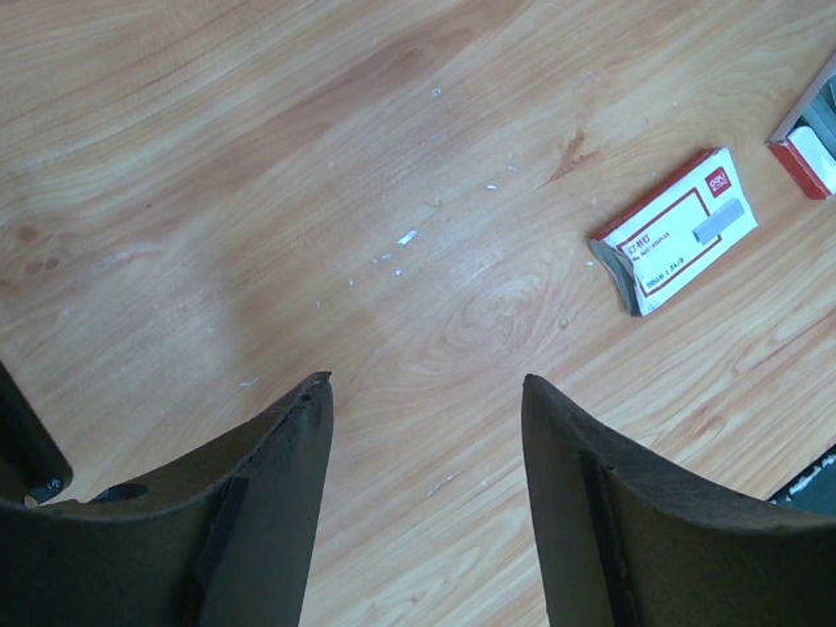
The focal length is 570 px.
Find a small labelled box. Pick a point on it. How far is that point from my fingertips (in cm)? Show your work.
Where the fingertips would meet: pixel (425, 385), depth ≈ 14.9 cm
Small labelled box: pixel (657, 247), depth ≈ 22.9 cm
Forward = object depth - fingertip depth = 22.9 - 14.9 = 8.0 cm
Right of the fingertips ≈ 9.4 cm
Down from the fingertips ≈ -4.6 cm
Straight-line distance = sqrt(forward^2 + right^2 + down^2) = sqrt(8.0^2 + 9.4^2 + (-4.6)^2) = 13.2 cm
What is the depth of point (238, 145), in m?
0.193
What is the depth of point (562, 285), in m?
0.234
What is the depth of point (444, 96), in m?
0.208
